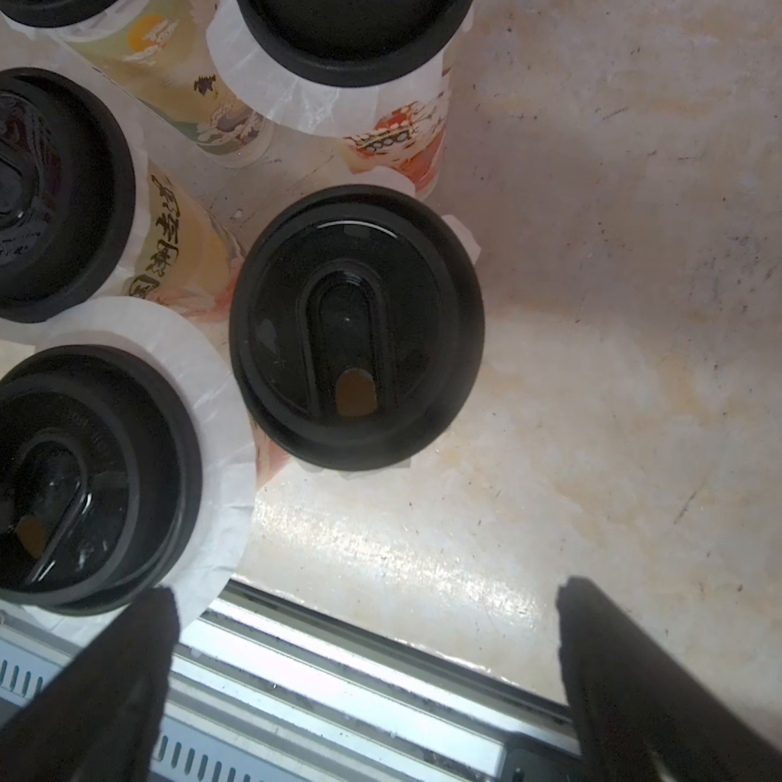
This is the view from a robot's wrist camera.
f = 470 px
What would you say the width of the black lid seen at (x=355, y=326) is? Measure in inches. around 3.2 in
